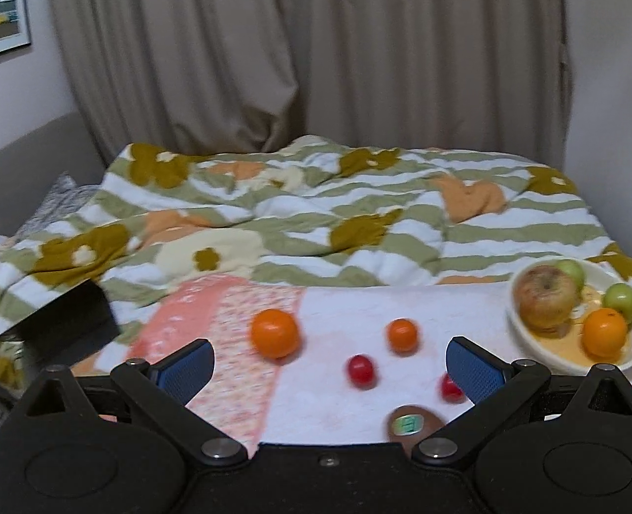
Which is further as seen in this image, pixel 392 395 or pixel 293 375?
pixel 293 375

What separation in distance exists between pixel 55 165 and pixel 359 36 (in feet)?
4.443

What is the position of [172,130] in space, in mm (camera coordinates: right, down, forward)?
(-626, -548, 1457)

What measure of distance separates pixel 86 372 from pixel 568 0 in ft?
6.200

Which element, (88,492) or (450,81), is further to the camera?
(450,81)

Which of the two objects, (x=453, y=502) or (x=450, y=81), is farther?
(x=450, y=81)

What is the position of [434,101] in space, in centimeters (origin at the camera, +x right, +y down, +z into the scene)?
(46.8, -62.3, 132.9)

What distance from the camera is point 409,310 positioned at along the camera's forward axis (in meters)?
0.439

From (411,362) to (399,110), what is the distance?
1.281 meters

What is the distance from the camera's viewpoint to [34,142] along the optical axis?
3.683 feet

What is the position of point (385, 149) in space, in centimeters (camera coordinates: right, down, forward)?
(26.9, -42.0, 138.1)

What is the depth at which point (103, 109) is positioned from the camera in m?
1.422

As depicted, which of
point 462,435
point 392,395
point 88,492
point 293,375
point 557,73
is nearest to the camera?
point 88,492

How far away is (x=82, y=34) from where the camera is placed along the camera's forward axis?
1.202 m

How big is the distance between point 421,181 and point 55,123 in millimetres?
1513

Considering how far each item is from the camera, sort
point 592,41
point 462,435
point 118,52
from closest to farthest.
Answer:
1. point 462,435
2. point 592,41
3. point 118,52

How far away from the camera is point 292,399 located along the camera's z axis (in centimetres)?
35.7

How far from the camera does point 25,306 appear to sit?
0.747m

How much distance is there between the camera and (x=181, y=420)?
0.071 metres

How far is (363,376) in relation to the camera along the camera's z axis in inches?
13.78

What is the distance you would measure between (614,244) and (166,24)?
1.677 m

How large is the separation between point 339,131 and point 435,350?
50.34 inches

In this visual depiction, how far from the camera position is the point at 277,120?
4.479 feet
